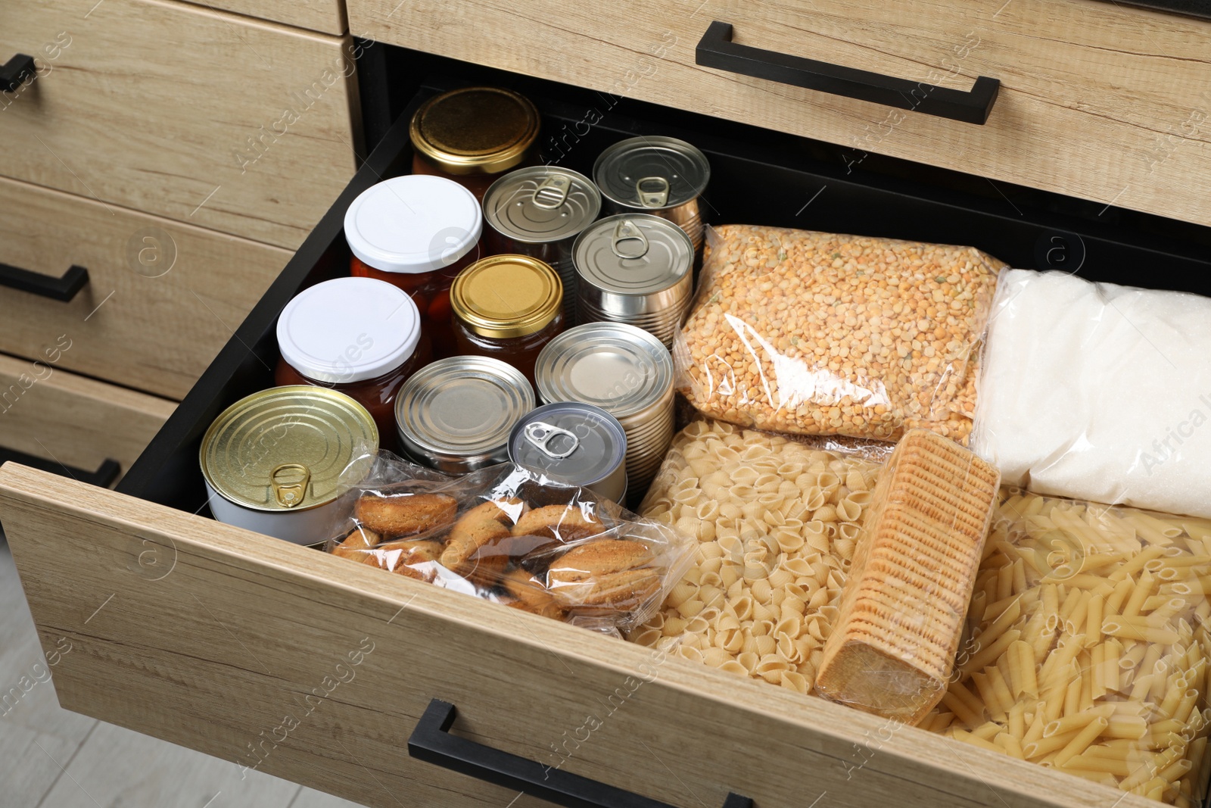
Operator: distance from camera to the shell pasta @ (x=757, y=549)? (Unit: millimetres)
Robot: 906
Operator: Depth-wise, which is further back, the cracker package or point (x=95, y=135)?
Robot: point (x=95, y=135)
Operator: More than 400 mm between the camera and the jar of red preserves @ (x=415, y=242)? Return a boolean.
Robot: True
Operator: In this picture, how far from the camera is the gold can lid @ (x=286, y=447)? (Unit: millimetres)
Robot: 897
